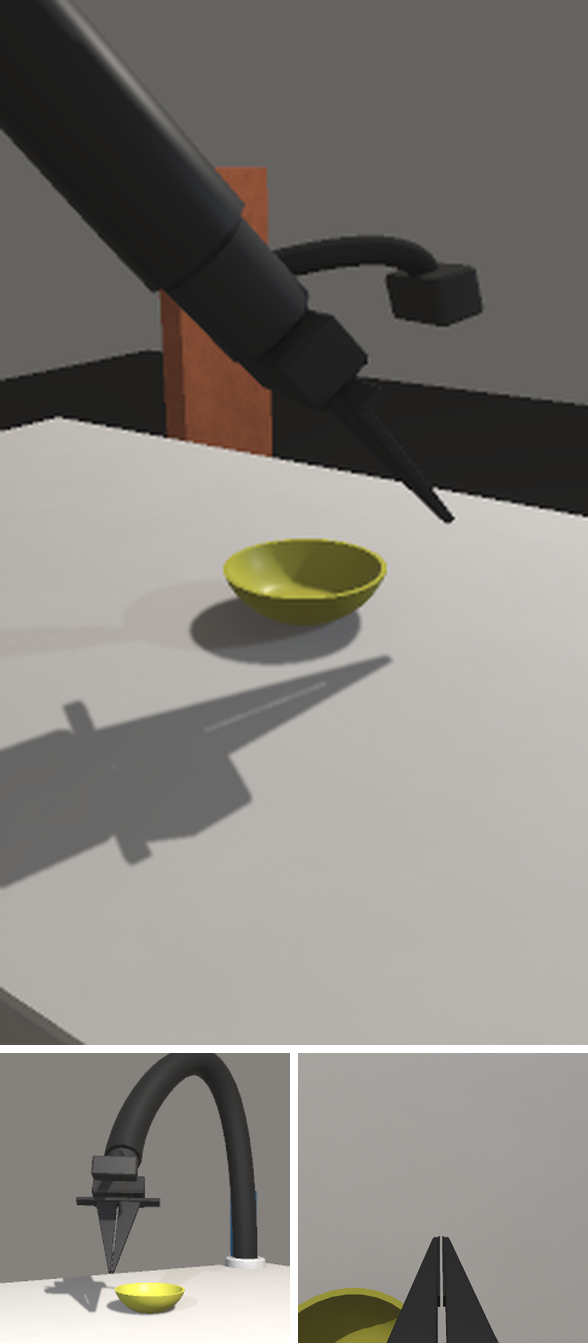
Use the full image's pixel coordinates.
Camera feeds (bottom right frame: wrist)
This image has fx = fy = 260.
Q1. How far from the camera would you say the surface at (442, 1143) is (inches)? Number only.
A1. 7.0

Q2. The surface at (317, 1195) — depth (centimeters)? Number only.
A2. 16.7

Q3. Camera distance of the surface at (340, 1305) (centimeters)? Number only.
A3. 13.6

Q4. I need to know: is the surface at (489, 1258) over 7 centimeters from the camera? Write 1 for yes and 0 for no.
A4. 1

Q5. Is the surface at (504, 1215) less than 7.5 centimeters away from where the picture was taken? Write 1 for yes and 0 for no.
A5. 0

